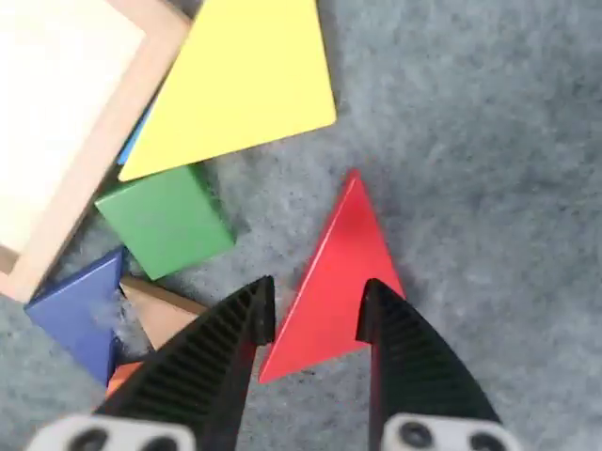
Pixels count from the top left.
The true width of the green square is 3.7 centimetres.
The red triangle at (316, 333) has a depth from the camera of 17.0 centimetres.
